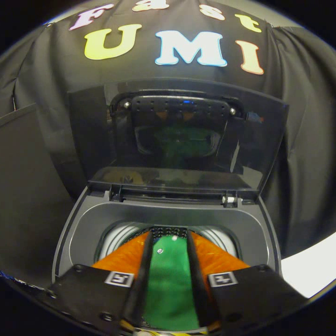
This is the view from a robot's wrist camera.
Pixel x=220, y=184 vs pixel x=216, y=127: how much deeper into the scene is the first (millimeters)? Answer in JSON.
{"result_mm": 65}
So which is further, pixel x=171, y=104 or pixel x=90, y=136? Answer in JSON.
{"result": "pixel x=90, y=136"}
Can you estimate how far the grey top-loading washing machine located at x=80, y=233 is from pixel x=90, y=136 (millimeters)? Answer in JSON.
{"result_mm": 200}
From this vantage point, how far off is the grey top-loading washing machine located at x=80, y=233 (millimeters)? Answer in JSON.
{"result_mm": 223}
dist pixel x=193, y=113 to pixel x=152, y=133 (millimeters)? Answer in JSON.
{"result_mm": 69}
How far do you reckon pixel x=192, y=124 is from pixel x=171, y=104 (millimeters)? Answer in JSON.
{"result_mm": 44}
